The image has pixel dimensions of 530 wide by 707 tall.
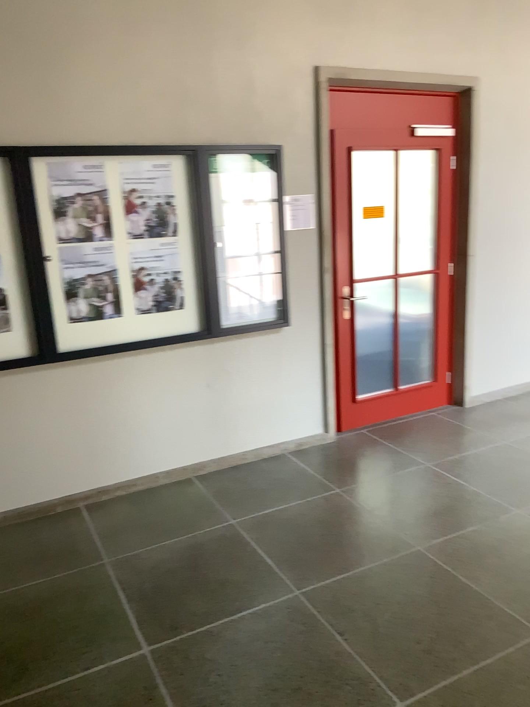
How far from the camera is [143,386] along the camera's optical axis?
3.54 metres

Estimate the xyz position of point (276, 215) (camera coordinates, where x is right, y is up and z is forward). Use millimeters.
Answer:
(77, 824, 3725)

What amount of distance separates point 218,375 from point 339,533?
1.27 meters

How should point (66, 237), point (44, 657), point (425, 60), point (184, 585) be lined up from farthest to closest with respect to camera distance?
point (425, 60) → point (66, 237) → point (184, 585) → point (44, 657)

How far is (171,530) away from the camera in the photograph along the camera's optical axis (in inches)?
121

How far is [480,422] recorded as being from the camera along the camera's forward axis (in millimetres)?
4402

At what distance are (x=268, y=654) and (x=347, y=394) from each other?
2.31 meters

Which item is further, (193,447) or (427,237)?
(427,237)

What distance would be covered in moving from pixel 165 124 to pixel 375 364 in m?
2.23

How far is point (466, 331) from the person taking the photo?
4645mm

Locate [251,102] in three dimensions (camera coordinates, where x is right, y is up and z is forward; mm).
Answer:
(-75, 1449, 3504)

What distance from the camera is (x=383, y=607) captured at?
2.42m

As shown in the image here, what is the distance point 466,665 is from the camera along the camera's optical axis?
6.90 ft

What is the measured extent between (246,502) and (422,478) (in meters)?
1.09

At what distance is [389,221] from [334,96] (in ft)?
3.05

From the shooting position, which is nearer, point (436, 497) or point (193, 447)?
point (436, 497)

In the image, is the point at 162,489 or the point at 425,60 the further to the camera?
the point at 425,60

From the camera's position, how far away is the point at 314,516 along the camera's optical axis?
10.4 ft

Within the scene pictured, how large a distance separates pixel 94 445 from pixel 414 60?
3.23 metres

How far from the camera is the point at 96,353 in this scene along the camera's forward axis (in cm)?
336

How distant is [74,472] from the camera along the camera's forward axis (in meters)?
3.43

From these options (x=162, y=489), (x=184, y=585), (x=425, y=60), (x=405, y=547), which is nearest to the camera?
(x=184, y=585)

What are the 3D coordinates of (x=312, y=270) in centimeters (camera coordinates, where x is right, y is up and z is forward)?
(32, 50, 393)
